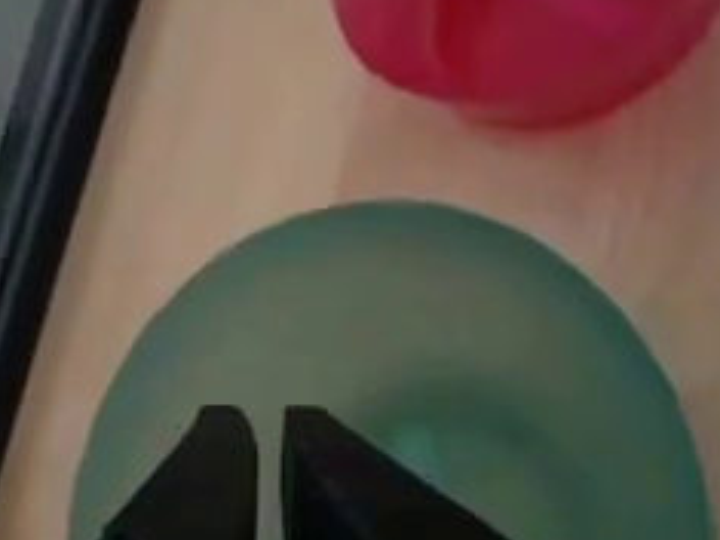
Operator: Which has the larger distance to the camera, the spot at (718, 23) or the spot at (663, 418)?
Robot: the spot at (718, 23)
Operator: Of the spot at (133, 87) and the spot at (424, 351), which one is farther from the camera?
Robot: the spot at (133, 87)
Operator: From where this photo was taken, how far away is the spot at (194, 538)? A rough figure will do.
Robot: 0.07 m
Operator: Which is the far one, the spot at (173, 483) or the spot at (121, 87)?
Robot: the spot at (121, 87)
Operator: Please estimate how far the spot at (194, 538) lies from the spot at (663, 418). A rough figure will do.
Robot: 0.21 m
